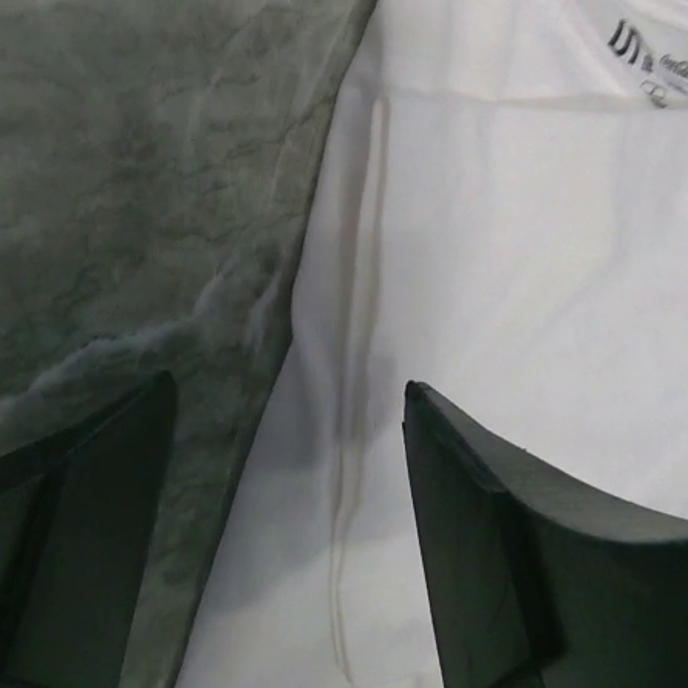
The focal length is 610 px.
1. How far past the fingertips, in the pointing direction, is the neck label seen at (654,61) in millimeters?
120 millimetres
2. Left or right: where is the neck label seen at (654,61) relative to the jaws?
Right
